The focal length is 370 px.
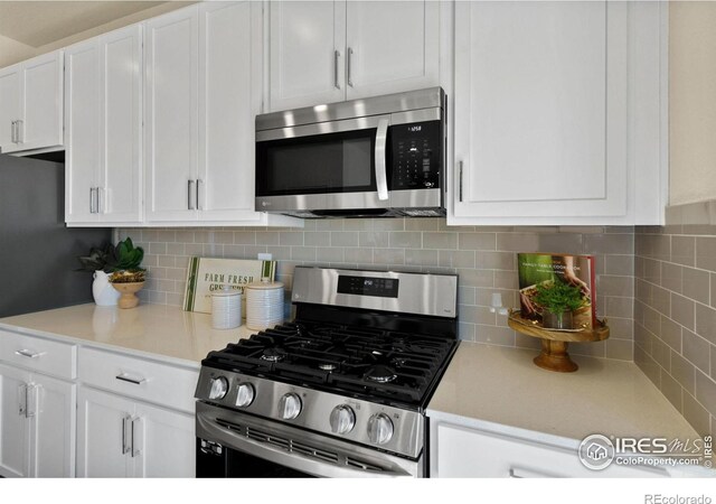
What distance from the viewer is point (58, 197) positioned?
2164mm

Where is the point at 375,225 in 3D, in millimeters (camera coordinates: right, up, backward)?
(82, 125, -1742)

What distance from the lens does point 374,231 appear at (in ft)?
5.73

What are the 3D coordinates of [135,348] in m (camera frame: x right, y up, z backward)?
(-0.88, -0.38, -1.46)

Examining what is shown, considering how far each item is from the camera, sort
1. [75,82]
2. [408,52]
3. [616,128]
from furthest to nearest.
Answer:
[75,82] > [408,52] > [616,128]

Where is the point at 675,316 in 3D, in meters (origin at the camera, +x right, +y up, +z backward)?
(0.85, -0.17, -0.98)

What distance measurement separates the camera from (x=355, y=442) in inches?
40.6

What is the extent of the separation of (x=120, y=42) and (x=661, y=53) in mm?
2331

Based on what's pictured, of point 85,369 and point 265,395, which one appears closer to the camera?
point 265,395

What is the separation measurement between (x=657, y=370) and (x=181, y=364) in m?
1.58

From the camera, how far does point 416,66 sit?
130 centimetres

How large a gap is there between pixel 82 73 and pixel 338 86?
5.24ft

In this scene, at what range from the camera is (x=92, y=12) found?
7.48ft

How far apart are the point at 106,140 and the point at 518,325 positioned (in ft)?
7.15

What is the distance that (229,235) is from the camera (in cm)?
212

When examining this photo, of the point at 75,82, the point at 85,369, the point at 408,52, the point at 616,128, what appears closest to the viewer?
the point at 616,128

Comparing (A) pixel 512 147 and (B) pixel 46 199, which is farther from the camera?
(B) pixel 46 199

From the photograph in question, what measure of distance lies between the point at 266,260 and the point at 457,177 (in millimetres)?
1145

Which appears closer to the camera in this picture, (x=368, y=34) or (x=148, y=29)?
(x=368, y=34)

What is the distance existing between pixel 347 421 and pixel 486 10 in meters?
1.37

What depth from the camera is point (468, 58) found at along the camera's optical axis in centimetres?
124

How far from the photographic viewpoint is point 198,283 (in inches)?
84.3

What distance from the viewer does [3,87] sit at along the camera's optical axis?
7.51ft
